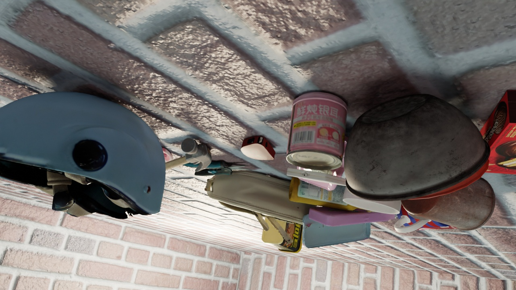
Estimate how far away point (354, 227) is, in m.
0.772
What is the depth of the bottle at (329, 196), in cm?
76.9
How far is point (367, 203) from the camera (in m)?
0.661
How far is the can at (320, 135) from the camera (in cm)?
44.2
